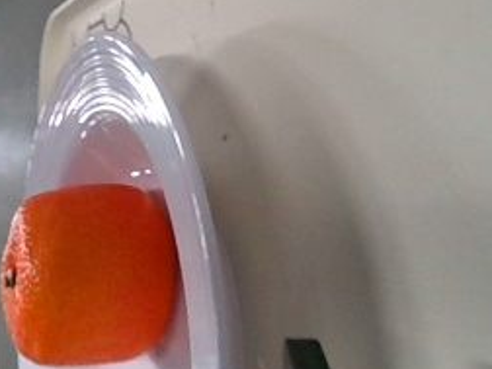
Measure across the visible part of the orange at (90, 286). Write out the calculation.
Real size ≈ 6.4 cm
Edges: (84, 186), (95, 364)
Size in the image = √((95 − 84)² + (364 − 186)²) = 178 px
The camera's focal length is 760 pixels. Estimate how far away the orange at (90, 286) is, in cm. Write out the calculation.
Distance from the camera = focal length × real size / size in the image = 760 × 6.4 / 178 = 27.3 cm
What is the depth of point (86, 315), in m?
0.26
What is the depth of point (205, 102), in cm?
27.2
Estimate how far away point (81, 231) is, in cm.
26.3
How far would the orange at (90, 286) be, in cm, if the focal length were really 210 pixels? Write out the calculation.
Distance from the camera = focal length × real size / size in the image = 210 × 6.4 / 178 = 7.6 cm
